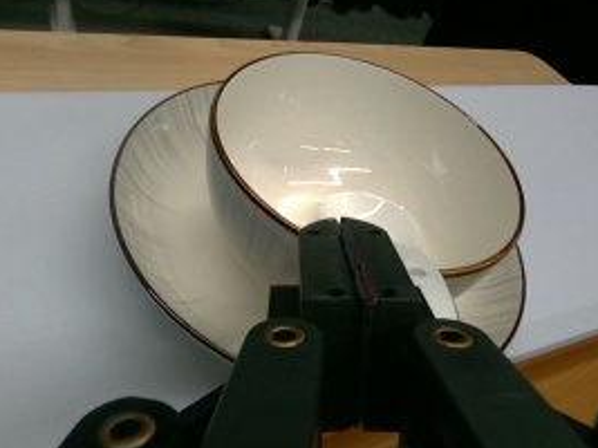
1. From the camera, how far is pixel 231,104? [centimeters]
21.0 centimeters
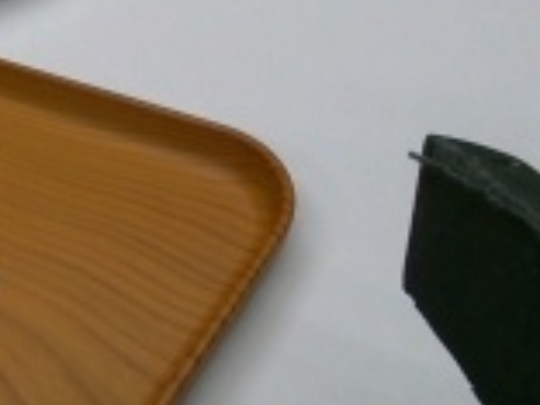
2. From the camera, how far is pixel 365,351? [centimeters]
19.7 centimeters
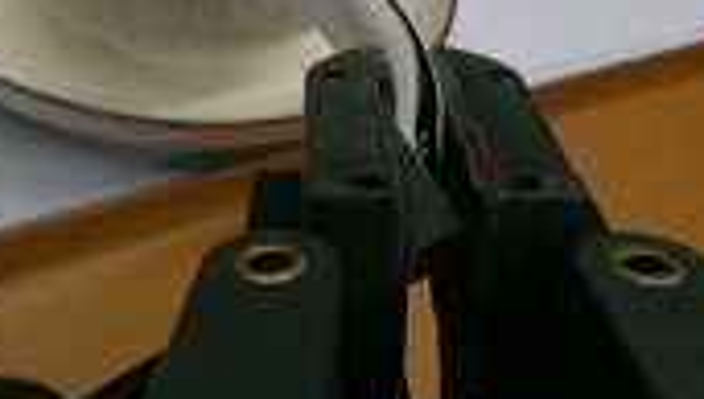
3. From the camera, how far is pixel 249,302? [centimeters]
6.9 centimeters
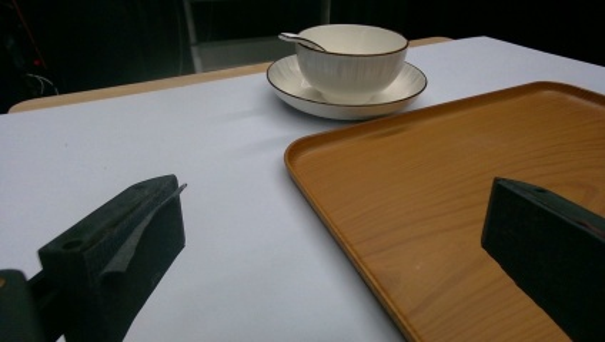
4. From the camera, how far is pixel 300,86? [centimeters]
35.0 centimeters
